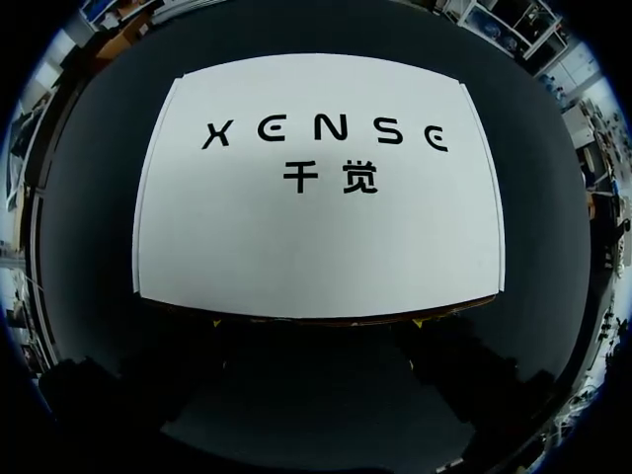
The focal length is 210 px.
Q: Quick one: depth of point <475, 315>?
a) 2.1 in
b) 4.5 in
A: b
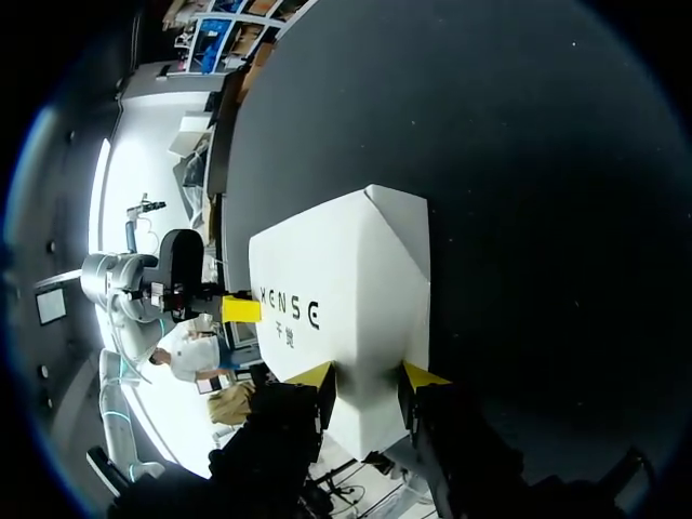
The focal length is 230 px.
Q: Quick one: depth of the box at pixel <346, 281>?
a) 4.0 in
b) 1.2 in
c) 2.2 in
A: a
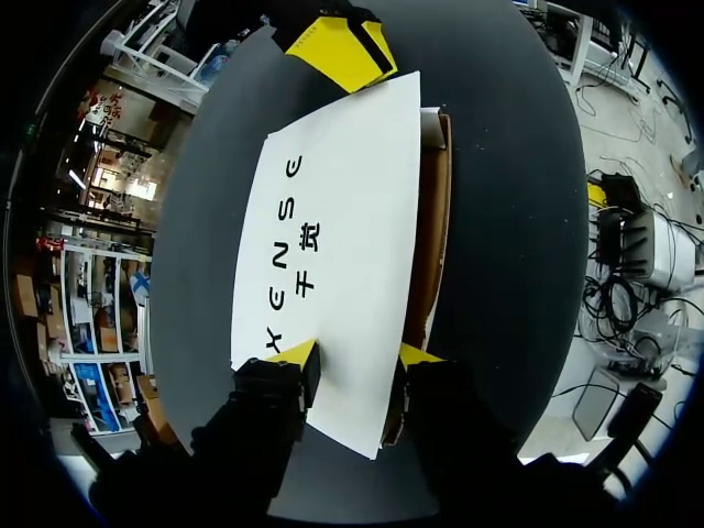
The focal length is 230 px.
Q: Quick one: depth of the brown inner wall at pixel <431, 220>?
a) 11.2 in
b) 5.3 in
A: b
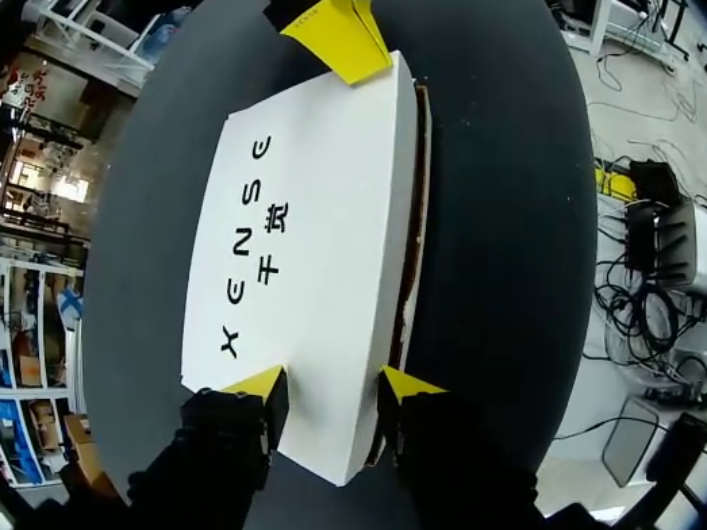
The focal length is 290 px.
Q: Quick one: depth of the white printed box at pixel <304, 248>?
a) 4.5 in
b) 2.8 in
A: a
